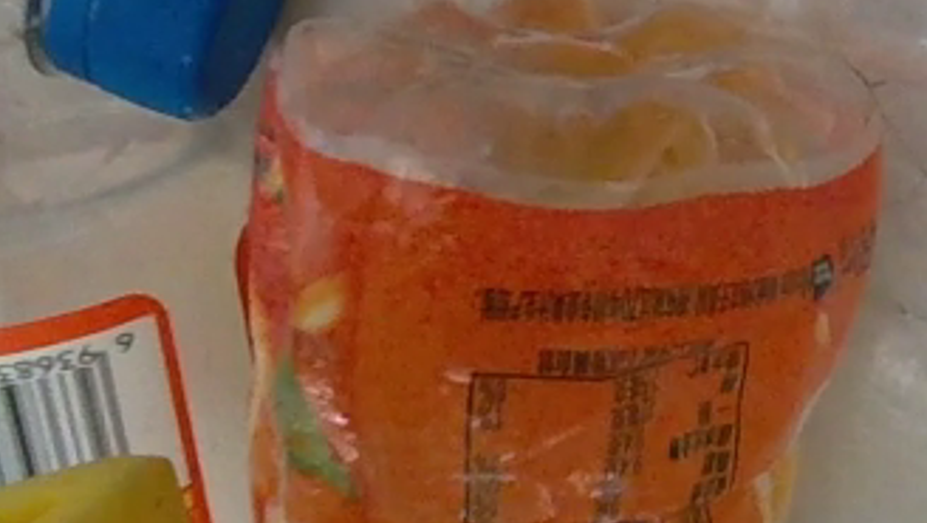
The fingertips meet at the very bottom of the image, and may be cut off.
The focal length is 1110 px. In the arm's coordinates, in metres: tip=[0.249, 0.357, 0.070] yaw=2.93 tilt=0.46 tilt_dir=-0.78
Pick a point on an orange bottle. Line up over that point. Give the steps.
Orange bottle: at (566, 408)
Spot straight below the gripper: (626, 518)
Gap right in the image ≈ -0.003 m
Gap up in the image ≈ 0.012 m
Image right, in the arm's axes = (cos(yaw), sin(yaw)) = (cos(2.93), sin(2.93)) = (-0.978, 0.210)
Image up, in the arm's axes = (-sin(yaw), cos(yaw)) = (-0.210, -0.978)
Move = gap right × image right + gap up × image up = -0.003 × (-0.978, 0.210) + 0.012 × (-0.210, -0.978) = (0.000, -0.012) m
Goal = tip + move = (0.249, 0.357) + (0.000, -0.012) = (0.249, 0.345) m
Length of the move = √(0.000² + (-0.012)²) = 0.012 m
Lined up already (within 0.02 m)? 0.012 < 0.02, so yes
